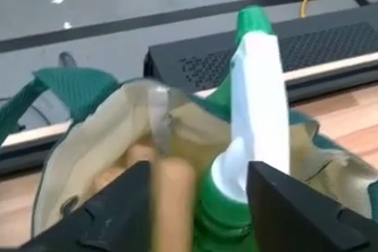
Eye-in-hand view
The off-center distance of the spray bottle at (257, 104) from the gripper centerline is 24mm to the right.
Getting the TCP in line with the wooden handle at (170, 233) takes 9mm to the left and 38mm down.
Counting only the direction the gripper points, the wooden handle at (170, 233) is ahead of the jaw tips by 25mm.
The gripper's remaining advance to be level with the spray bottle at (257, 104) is 39mm.
